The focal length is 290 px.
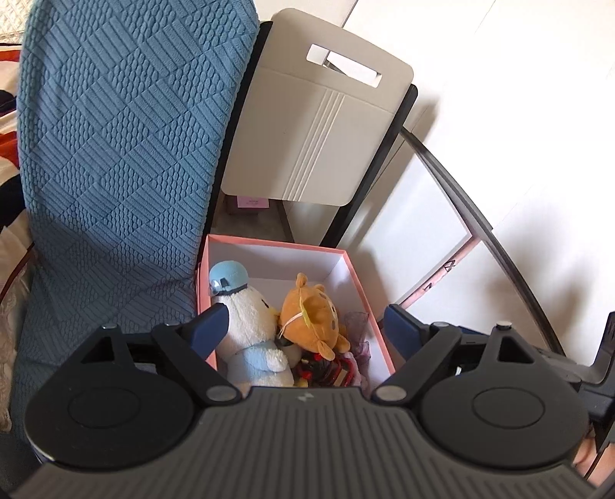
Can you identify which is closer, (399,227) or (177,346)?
(177,346)

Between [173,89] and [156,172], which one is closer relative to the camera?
[173,89]

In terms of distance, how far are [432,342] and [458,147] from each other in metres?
0.585

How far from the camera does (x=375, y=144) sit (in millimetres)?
512

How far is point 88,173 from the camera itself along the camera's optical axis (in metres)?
0.349

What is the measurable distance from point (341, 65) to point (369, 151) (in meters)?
0.172

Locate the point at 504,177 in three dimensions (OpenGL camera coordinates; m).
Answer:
(0.370, 0.131, -0.449)

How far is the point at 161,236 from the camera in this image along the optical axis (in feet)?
1.567

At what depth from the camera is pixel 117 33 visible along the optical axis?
228 millimetres

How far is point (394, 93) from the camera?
45.3cm

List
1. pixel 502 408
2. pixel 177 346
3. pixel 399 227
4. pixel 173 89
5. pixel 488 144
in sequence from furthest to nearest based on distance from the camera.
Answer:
1. pixel 399 227
2. pixel 488 144
3. pixel 173 89
4. pixel 177 346
5. pixel 502 408

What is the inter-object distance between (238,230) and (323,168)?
2.474 feet

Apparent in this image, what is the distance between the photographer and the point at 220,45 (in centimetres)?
29.0

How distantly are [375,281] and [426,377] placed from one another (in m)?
0.623

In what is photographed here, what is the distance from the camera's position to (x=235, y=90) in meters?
0.347

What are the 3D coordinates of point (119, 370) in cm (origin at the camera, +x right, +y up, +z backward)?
(-5.1, -3.4, -6.1)

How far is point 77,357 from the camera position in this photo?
0.209 ft

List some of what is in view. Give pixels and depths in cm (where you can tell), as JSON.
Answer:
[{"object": "pink box", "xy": [210, 292]}, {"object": "beige folding chair", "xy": [319, 127], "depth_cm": 45.8}, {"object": "blue textured cushion", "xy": [123, 154], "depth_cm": 34.9}, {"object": "light blue cap", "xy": [230, 275], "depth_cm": 42.0}, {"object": "orange bear", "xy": [313, 317]}]
